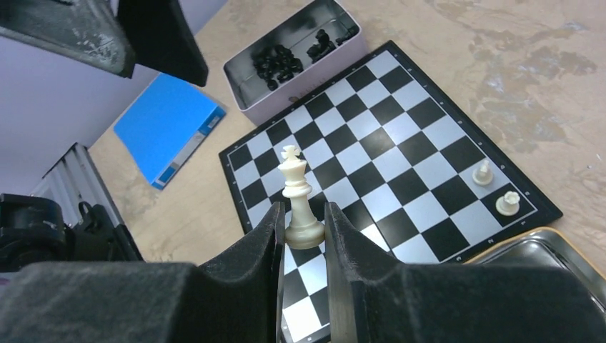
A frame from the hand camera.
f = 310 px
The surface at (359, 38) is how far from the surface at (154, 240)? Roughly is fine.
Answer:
Approximately 397 millimeters
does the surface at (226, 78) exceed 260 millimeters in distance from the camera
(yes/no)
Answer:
Yes
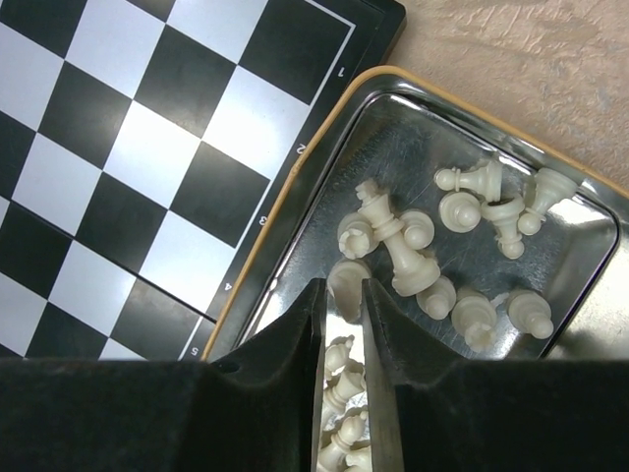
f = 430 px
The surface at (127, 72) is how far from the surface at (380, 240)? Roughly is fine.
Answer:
Approximately 118 millimeters
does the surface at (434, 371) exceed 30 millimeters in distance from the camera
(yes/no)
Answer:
Yes
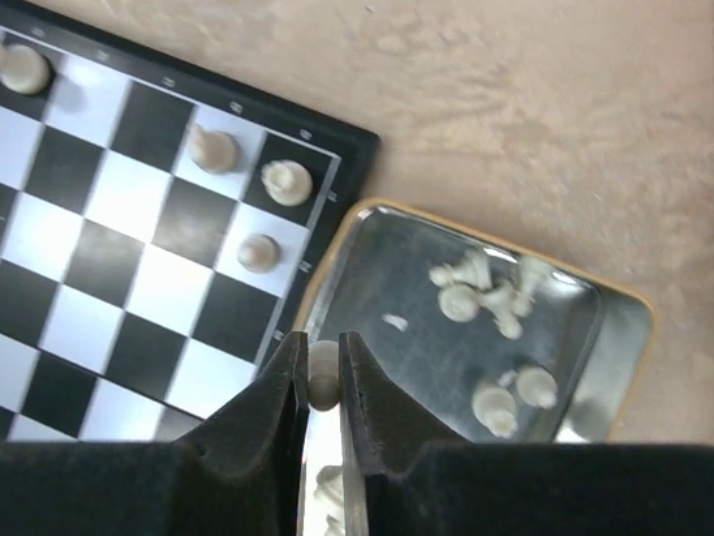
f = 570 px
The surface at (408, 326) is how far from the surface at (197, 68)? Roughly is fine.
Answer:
Approximately 143 millimeters
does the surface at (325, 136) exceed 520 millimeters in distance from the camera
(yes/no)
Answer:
No
